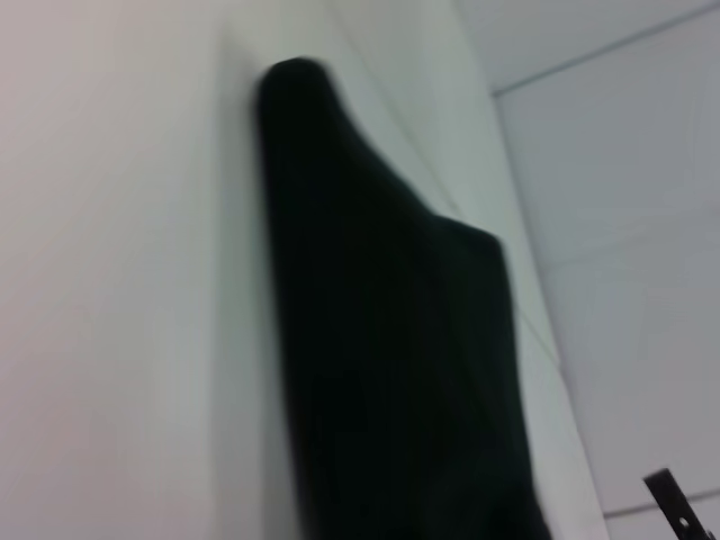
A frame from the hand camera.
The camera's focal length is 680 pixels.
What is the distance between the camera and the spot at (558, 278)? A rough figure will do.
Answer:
roughly 103 centimetres
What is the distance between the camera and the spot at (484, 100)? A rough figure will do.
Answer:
roughly 109 centimetres
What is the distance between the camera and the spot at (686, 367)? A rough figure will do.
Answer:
roughly 90 centimetres
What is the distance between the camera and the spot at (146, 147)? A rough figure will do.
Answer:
roughly 20 centimetres
